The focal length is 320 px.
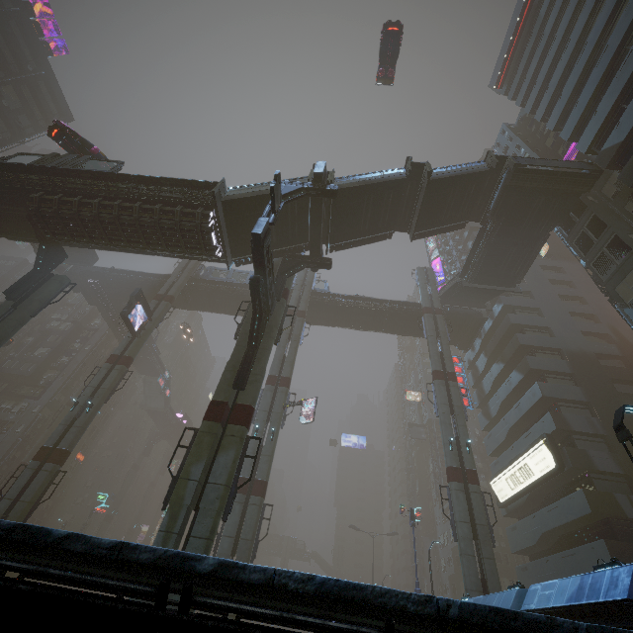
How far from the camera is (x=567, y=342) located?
106 feet

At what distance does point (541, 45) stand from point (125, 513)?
10621 centimetres

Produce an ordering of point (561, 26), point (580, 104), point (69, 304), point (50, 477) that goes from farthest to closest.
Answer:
point (69, 304), point (561, 26), point (580, 104), point (50, 477)

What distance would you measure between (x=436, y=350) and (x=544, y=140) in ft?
83.0

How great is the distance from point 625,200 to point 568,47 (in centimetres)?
1479

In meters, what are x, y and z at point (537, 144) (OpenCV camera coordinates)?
(24.14, -18.74, 34.56)

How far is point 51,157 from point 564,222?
4000cm

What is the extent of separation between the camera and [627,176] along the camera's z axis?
19344 millimetres

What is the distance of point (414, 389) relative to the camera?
2712 inches

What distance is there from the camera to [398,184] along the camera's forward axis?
22703 mm

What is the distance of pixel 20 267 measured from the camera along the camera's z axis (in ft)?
228

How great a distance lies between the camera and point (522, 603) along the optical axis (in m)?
11.4

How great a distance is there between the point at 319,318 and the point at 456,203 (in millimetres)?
21909

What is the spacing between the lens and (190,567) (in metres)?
2.47

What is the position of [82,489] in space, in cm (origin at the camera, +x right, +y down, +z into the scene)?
(-4566, 3369, 6178)

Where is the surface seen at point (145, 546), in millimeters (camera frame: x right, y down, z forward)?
(-1378, 1858, 2557)

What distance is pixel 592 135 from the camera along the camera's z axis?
891 inches

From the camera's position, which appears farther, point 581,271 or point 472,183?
point 581,271

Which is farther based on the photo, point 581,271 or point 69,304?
point 69,304

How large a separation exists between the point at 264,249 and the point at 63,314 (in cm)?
6451

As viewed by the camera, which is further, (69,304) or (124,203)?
(69,304)

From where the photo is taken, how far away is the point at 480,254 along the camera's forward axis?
29219 millimetres

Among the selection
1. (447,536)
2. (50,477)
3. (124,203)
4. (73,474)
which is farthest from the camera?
(73,474)
